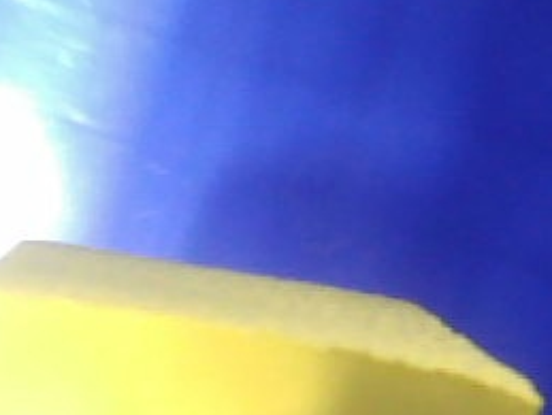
Estimate, in the real 3D scene, the distance from the surface at (x=533, y=128) to the surface at (x=39, y=345). Report lengths in metres. Leave out the unit.

0.179

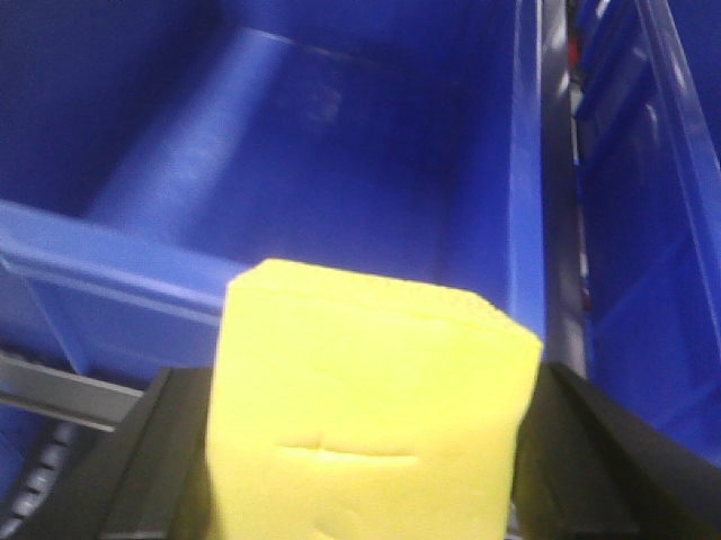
Estimate, in the real 3D scene, the distance from the open blue bin seen at (x=339, y=145) to the yellow foam block seen at (x=367, y=406). Report lengths in metres. Leave out the unit.

0.487

